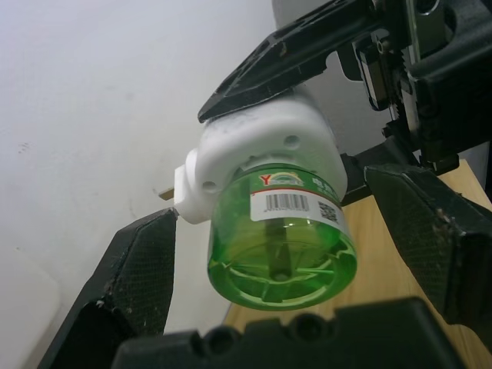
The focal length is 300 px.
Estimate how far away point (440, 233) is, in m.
0.066
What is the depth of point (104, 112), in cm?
28.4
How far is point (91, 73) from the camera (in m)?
0.265
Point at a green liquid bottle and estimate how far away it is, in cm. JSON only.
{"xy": [289, 263], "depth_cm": 9.0}
